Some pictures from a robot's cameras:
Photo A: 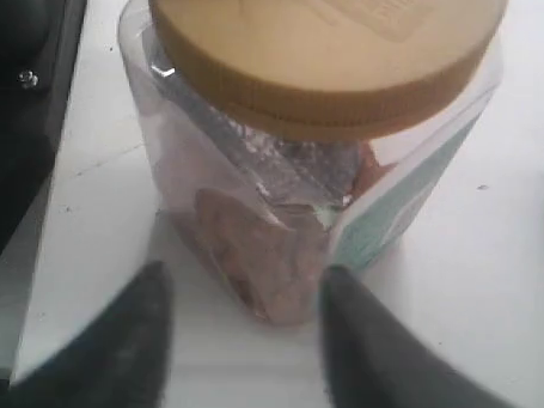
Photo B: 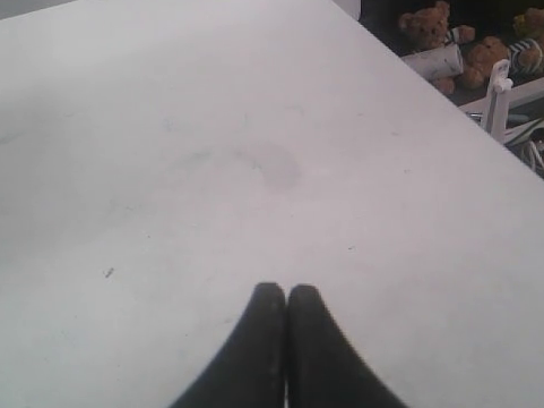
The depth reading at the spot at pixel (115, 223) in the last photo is 368 mm.
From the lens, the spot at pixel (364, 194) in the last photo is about 355 mm away.
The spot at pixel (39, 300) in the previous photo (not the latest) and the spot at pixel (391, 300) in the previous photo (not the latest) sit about 157 mm from each other.
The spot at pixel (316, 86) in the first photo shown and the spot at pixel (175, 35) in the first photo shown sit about 37 mm from each other.
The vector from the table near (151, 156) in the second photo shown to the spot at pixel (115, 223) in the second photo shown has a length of 71 mm.
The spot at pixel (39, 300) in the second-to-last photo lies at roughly 264 mm from the camera.
